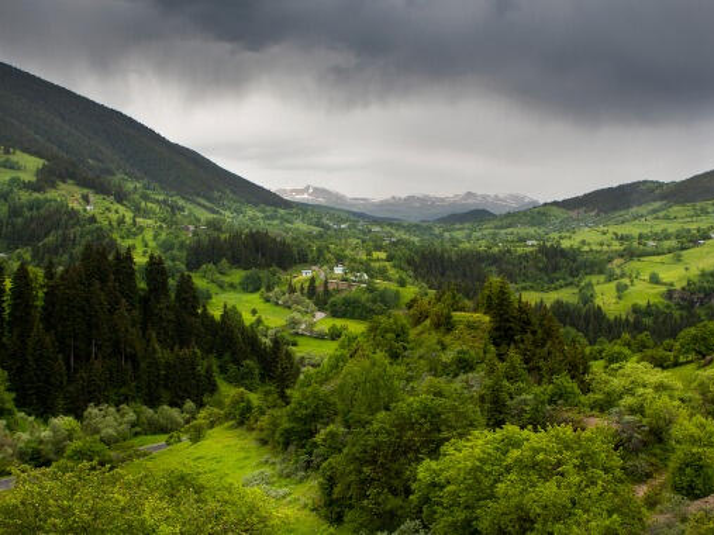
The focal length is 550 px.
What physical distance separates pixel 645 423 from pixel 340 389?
32121 millimetres

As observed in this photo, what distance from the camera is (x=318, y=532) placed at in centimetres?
4728

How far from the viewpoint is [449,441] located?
41.4m

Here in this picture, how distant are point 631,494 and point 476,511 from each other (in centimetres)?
959

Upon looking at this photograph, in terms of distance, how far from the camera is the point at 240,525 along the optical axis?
3249 cm

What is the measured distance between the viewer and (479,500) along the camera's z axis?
33.8 m

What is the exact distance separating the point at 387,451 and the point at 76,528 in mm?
22098

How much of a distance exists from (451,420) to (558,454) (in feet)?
39.0

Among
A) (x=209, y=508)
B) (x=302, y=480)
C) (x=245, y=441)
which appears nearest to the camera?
(x=209, y=508)

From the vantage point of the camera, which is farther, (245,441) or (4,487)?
(245,441)

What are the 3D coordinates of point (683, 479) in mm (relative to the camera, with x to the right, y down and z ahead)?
(22361, 14543, 35990)

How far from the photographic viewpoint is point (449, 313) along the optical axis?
3009 inches

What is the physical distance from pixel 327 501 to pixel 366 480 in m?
7.11

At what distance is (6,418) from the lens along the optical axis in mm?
83238

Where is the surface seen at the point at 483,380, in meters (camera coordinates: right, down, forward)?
(14.02, 12.53, 59.55)

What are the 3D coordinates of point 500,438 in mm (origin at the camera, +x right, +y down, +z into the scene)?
(10178, 12102, 38102)

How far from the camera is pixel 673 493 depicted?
1417 inches

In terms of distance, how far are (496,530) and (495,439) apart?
8074 mm

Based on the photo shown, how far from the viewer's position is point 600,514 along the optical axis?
91.2 feet

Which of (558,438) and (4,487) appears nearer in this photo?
(558,438)

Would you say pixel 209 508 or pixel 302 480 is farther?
pixel 302 480

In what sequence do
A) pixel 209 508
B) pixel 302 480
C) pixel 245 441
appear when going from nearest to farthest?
pixel 209 508 < pixel 302 480 < pixel 245 441

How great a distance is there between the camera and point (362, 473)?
4432cm
